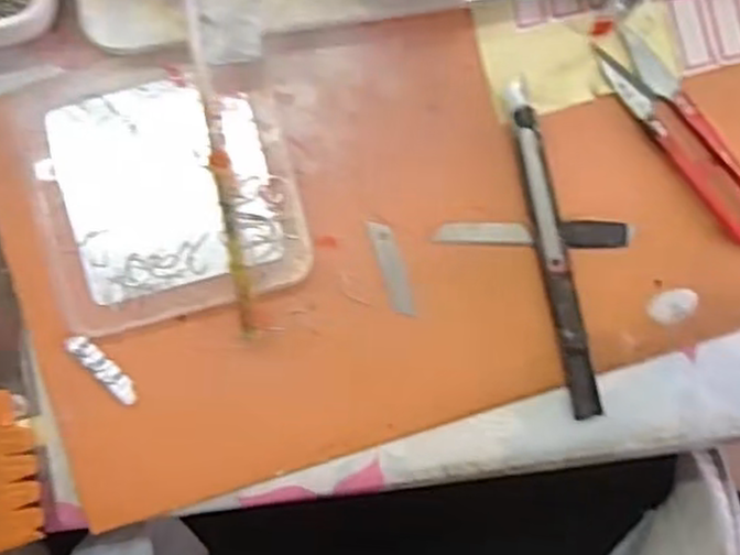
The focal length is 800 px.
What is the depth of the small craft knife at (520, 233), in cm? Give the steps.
Edge pixels: (434, 235), (631, 235)
Real size across the line of sight ≈ 8.0 cm
Size in pixels = 631 − 434 = 197 px
Distance from the camera = focal length × real size ÷ size in pixels = 800 × 8.0 ÷ 197 = 32.5 cm
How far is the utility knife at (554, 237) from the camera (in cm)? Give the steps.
Edge pixels: (515, 91), (592, 421)
Real size across the line of sight ≈ 13.7 cm
Size in pixels = √((592 − 515)² + (421 − 91)²) = 339 px
Distance from the camera = focal length × real size ÷ size in pixels = 800 × 13.7 ÷ 339 = 32.3 cm
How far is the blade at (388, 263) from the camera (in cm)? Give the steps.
Edge pixels: (376, 222), (407, 317)
Real size across the line of sight ≈ 4.1 cm
Size in pixels = √((407 − 376)² + (317 − 222)²) = 100 px
Distance from the camera = focal length × real size ÷ size in pixels = 800 × 4.1 ÷ 100 = 32.8 cm
